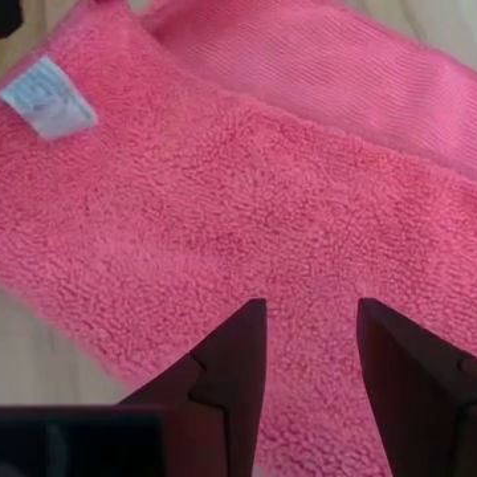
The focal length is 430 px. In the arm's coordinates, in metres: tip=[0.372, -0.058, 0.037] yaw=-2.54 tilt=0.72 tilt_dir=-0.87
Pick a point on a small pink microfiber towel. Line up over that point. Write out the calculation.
Small pink microfiber towel: at (309, 170)
Going straight down, the gripper lands at: (321, 336)
Gap right in the picture ≈ -0.003 m
Gap up in the picture ≈ 0.064 m
Picture right, in the arm's axes = (cos(yaw), sin(yaw)) = (cos(-2.54), sin(-2.54)) = (-0.824, -0.566)
Picture up, in the arm's axes = (-sin(yaw), cos(yaw)) = (0.566, -0.824)
Move = gap right · picture right + gap up · picture up = -0.003 · (-0.824, -0.566) + 0.064 · (0.566, -0.824) = (0.039, -0.051) m
New position = tip + move = (0.372, -0.058) + (0.039, -0.051) = (0.411, -0.109) m
Distance to move = √(0.039² + (-0.051)²) = 0.064 m
Lined up before the move (within 0.02 m)? 0.064 ≥ 0.02, so no
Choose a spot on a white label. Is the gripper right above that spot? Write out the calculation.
White label: at (40, 94)
Going straight down, the gripper lands at: (321, 336)
Gap right in the picture ≈ -0.097 m
Gap up in the picture ≈ 0.080 m
Picture right, in the arm's axes = (cos(yaw), sin(yaw)) = (cos(-2.54), sin(-2.54)) = (-0.824, -0.566)
Picture up, in the arm's axes = (-sin(yaw), cos(yaw)) = (0.566, -0.824)
Move = gap right · picture right + gap up · picture up = -0.097 · (-0.824, -0.566) + 0.080 · (0.566, -0.824) = (0.125, -0.011) m
New position = tip + move = (0.372, -0.058) + (0.125, -0.011) = (0.497, -0.069) m
Distance to move = √(0.125² + (-0.011)²) = 0.125 m
Lined up (within 0.02 m)? 0.125 ≥ 0.02, so no
